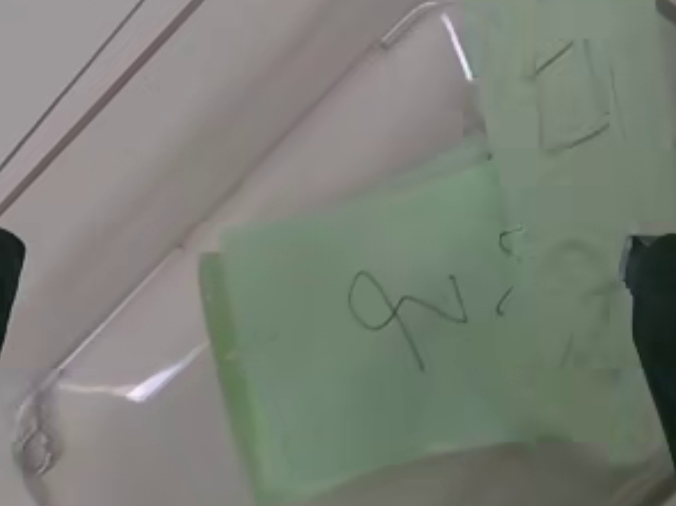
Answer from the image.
In this image, which is closer: the spot at <544, 46> or the spot at <388, 438>? the spot at <544, 46>
Assess if the spot at <310, 262> is at a larger distance from the camera than the spot at <585, 163>. yes
Report the depth value at the spot at <106, 420>. Round it. around 19 centimetres
Report the depth value at the spot at <312, 24>. Round it. around 19 centimetres
Depth estimate for the spot at <333, 239>, please. Round it. around 17 centimetres
The spot at <312, 24> is how far from the spot at <544, 46>? Round it. around 7 centimetres
